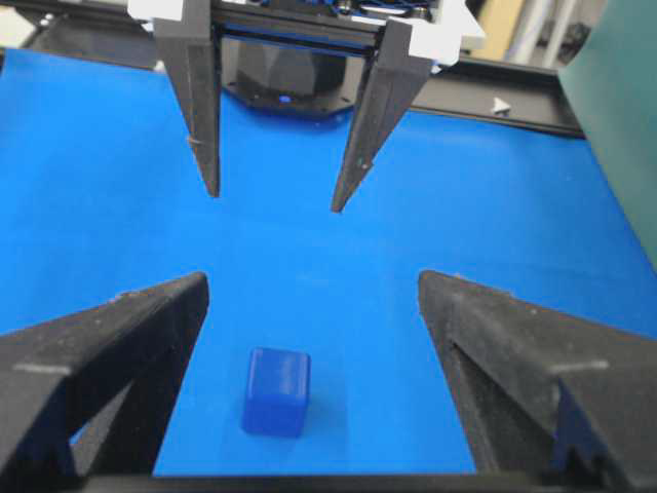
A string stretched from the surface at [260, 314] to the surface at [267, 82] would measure 32 cm.
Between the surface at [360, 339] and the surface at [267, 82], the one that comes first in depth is the surface at [360, 339].
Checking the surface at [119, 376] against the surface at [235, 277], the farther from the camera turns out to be the surface at [235, 277].
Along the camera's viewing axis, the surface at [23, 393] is 8 cm out.
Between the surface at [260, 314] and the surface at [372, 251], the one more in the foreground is the surface at [260, 314].
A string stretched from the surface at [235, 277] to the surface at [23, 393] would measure 45 cm.
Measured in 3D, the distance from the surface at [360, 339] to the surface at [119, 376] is 41 cm.
